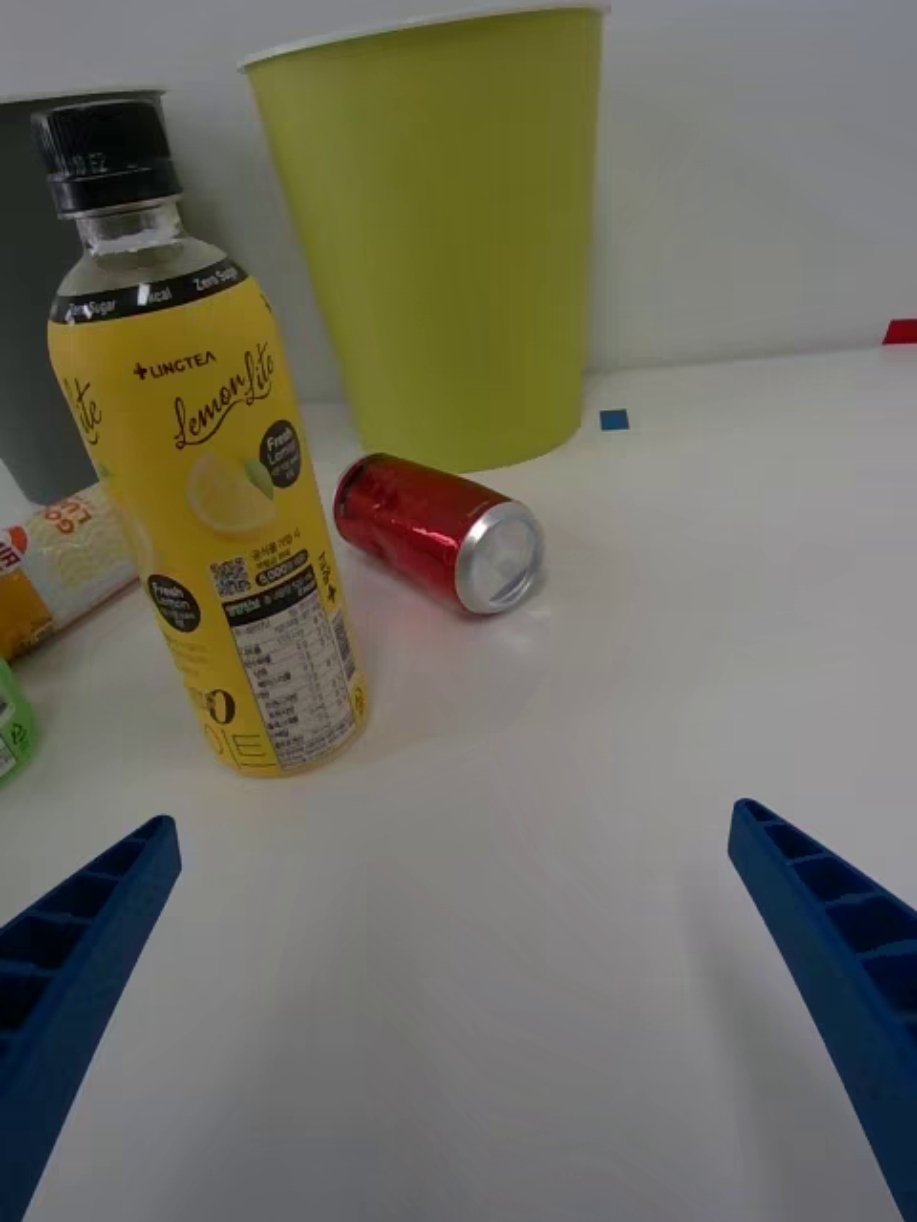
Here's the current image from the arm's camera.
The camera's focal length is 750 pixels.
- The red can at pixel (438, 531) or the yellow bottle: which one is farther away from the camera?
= red can
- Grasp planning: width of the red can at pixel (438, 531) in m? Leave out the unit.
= 0.057
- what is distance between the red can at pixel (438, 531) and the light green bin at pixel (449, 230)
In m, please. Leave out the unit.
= 0.177
